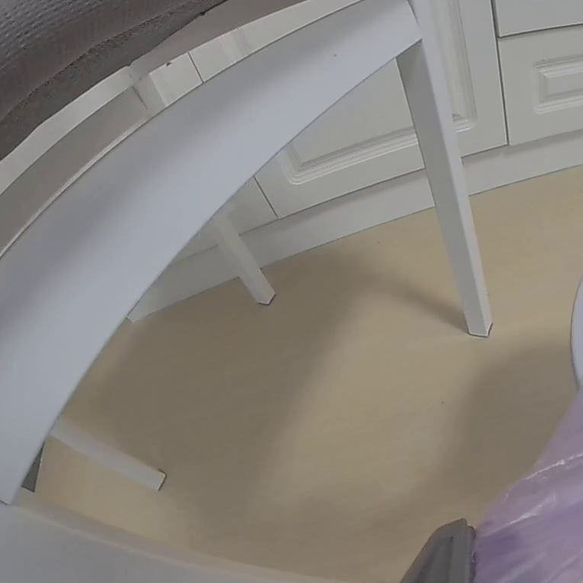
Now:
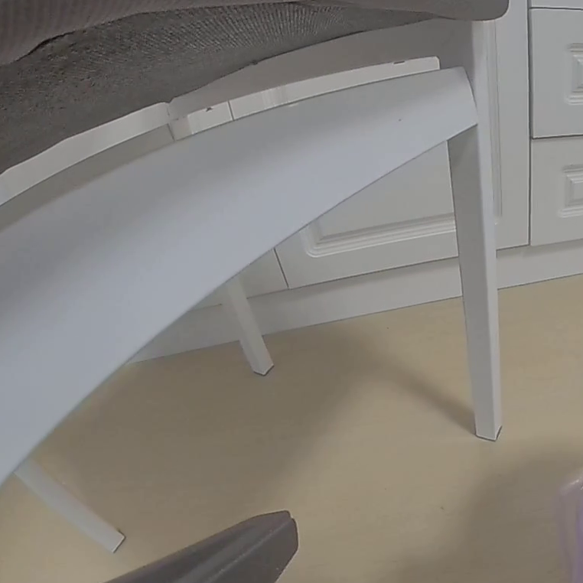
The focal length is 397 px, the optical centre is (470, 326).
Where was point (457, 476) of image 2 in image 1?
[453, 372]
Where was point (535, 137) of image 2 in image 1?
[502, 35]
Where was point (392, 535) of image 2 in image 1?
[400, 432]
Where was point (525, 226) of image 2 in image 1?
[502, 125]
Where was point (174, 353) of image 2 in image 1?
[180, 298]
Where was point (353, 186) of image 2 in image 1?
[299, 126]
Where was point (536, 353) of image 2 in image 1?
[522, 250]
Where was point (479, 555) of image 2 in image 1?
[478, 441]
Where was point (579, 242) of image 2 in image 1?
[560, 138]
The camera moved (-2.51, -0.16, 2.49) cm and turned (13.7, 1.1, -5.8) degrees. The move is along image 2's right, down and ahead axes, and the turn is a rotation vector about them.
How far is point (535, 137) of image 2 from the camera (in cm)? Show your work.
Same point in image 1: (502, 35)
Lens distortion: too large to triangulate
Depth by eye ≈ 54.5 cm
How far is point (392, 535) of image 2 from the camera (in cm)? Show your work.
Same point in image 1: (400, 432)
Lens distortion: too large to triangulate
Depth by eye ≈ 37.2 cm
